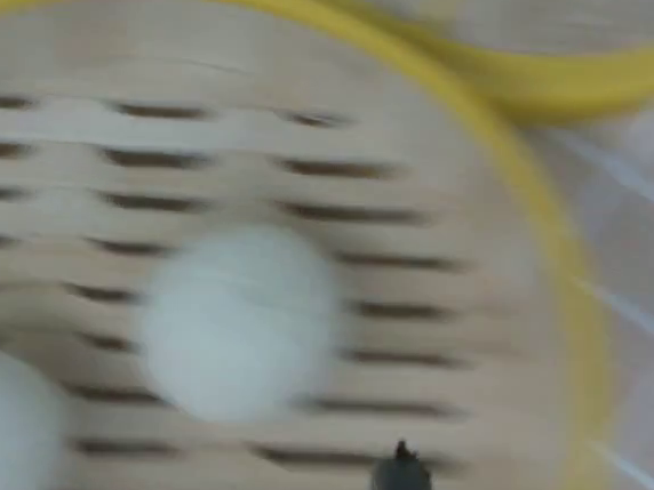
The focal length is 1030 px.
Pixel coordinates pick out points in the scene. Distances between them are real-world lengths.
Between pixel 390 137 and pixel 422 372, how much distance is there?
0.06 metres

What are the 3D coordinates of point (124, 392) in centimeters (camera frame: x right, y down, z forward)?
(-5.2, 3.8, 26.2)

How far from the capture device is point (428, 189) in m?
0.28

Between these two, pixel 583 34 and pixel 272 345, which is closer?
pixel 272 345

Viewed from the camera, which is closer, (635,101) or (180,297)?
(180,297)

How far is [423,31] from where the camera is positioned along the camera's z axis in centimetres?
31.3

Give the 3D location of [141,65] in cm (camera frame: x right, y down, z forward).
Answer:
(-5.2, -5.1, 29.1)

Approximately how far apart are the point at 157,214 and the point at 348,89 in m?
0.06

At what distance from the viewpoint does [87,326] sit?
0.870 feet

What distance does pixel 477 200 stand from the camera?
0.901 feet

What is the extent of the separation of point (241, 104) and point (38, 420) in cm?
10.7

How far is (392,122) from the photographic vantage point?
285 millimetres

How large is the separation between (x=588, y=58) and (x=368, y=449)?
0.14 meters

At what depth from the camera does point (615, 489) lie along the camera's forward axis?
30.0 cm

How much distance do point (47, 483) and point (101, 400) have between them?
0.03 m

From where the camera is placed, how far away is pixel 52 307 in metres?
0.27

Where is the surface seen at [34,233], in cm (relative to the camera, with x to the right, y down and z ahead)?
(-7.8, -0.3, 27.0)

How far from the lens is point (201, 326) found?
242 millimetres

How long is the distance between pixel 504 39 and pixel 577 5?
2.7 cm

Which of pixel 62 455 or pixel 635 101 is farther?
pixel 635 101

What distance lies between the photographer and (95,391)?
0.26 m
